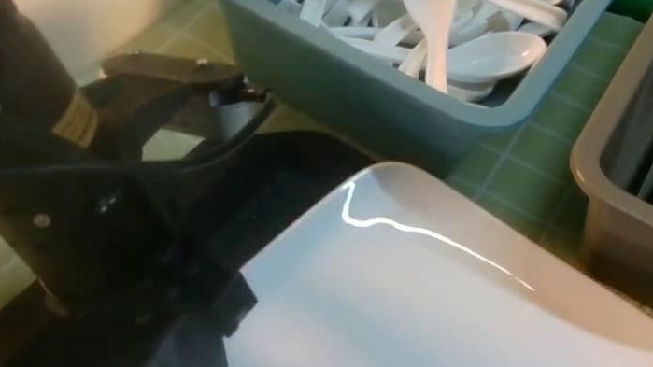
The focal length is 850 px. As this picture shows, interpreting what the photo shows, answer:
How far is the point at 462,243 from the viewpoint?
47.3 centimetres

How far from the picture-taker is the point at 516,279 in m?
0.459

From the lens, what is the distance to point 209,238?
0.471 meters

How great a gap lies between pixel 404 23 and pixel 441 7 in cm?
2.5

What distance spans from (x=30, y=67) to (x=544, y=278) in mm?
289

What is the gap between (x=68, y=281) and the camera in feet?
1.045

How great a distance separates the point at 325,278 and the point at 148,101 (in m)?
0.175

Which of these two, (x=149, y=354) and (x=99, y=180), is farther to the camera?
(x=149, y=354)

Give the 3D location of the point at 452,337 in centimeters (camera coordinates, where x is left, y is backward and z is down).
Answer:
(-6.6, -43.4, 8.0)

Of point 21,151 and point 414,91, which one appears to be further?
point 414,91

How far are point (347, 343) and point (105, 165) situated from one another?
0.187m

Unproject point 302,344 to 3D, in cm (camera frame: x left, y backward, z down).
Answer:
(1.2, -42.9, 8.2)

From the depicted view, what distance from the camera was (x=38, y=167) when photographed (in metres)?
0.278

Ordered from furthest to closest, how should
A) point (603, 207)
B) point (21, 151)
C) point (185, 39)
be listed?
1. point (185, 39)
2. point (603, 207)
3. point (21, 151)

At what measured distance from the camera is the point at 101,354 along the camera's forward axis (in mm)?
422

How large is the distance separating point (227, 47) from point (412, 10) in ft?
0.448

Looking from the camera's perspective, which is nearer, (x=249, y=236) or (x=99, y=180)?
(x=99, y=180)

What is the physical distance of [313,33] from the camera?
453 millimetres

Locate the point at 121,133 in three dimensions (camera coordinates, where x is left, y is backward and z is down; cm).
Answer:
(7.3, -30.7, -1.8)

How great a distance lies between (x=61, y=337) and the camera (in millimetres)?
427

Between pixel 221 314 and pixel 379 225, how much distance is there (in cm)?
14.3

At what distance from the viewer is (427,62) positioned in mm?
491

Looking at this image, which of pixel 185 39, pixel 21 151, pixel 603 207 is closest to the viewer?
pixel 21 151
